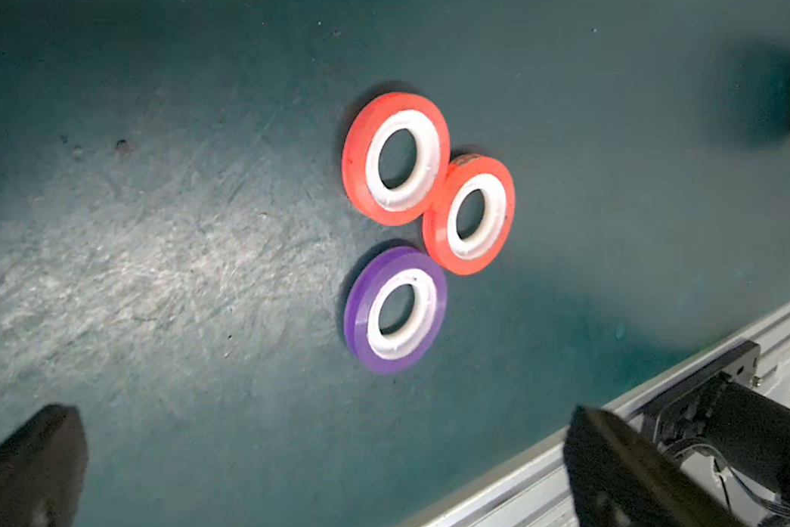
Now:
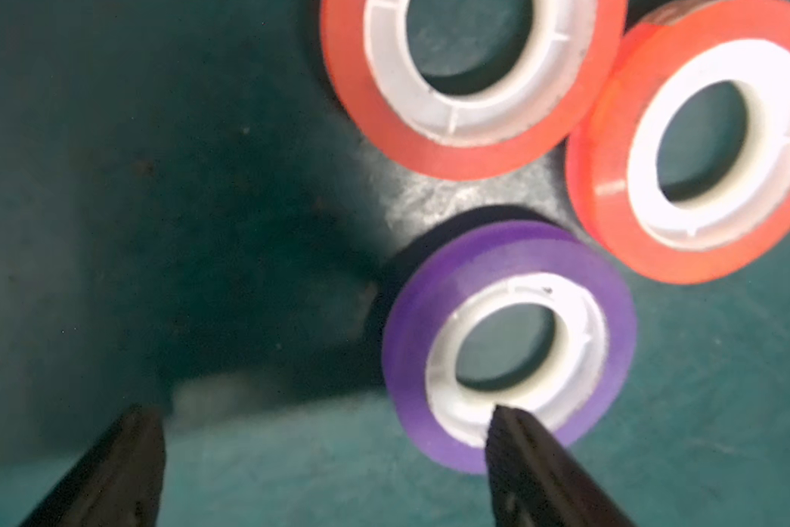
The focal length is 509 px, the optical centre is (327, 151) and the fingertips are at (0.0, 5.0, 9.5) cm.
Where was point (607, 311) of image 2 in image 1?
[437, 290]
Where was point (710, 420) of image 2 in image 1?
[470, 350]
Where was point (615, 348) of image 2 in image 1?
[438, 309]
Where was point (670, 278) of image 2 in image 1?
[458, 272]
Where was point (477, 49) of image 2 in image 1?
[396, 169]
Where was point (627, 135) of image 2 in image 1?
[447, 210]
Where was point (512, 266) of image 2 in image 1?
[404, 265]
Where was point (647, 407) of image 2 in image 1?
[447, 343]
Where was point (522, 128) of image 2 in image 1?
[413, 204]
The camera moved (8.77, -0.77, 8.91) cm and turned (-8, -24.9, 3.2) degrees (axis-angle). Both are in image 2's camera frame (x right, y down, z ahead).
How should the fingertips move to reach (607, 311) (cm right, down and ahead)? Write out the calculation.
Same point in image 1: (437, 290)
Lens distortion: small
Without the rotation = (437, 290) rotated by (8, 24.9, -3.2) degrees = (711, 223)
Disparity in x = 711 − 607 = 104 px
Pixels from centre = 711 − 327 = 384 px
Depth = (focal length × move right − pixels from centre × move ahead) / disparity = (509 × 8.77 − 384 × 8.91) / 104 = (4463.93 − 3421.44) / 104 = 1042.49 / 104 = 10.0 cm
Right of the camera ≈ 5.5 cm
Down from the camera ≈ 2.9 cm
Offset = (right, down, depth) − fingertips = (5.5, 2.9, 10.0) − (0.0, 5.0, 9.5) = (5.5, -2.1, 0.5) cm
Between the fingers? no
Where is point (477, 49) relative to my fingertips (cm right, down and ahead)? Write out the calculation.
Same point in image 1: (396, 169)
Lens distortion: small
Without the rotation = (396, 169) rotated by (8, 24.9, -3.2) degrees = (653, 82)
Disparity in x = 653 − 477 = 176 px
Pixels from centre = 653 − 327 = 326 px
Depth = (focal length × move right − pixels from centre × move ahead) / disparity = (509 × 8.77 − 326 × 8.91) / 176 = (4463.93 − 2904.66) / 176 = 1559.27 / 176 = 8.9 cm
Right of the camera = (x − centre x) × depth / focal length = (477 − 327) × 8.9 / 509 = 2.6 cm
Down from the camera = (y − centre y) × depth / focal length = (49 − 151) × 8.9 / 509 = -1.8 cm
Offset = (right, down, depth) − fingertips = (2.6, -1.8, 8.9) − (0.0, 5.0, 9.5) = (2.6, -6.8, -0.6) cm
Between the fingers? no
